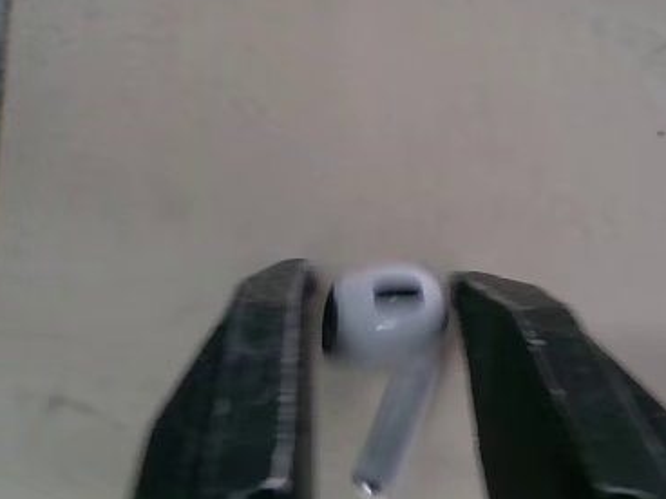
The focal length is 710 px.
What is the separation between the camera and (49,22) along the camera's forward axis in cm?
10.0

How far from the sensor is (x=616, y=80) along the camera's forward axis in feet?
0.32

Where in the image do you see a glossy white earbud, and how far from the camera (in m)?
(388, 310), 0.094 m

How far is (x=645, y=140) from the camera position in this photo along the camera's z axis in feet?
0.32

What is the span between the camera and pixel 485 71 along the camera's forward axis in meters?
0.10

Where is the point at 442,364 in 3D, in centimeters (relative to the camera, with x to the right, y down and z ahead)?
(1.5, 1.6, 9.9)

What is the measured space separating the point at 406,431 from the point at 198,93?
55mm

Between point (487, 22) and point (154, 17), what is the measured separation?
48mm

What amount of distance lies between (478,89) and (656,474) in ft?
0.18

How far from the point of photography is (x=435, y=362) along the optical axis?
9.8 centimetres

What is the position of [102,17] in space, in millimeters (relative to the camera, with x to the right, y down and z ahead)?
(-33, -34, 101)

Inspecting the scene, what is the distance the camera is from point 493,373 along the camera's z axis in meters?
0.09

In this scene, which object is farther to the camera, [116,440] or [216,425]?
[116,440]

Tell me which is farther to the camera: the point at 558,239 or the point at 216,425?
the point at 558,239

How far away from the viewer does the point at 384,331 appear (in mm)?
93

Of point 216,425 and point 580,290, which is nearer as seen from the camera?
point 216,425

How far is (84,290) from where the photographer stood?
101 millimetres
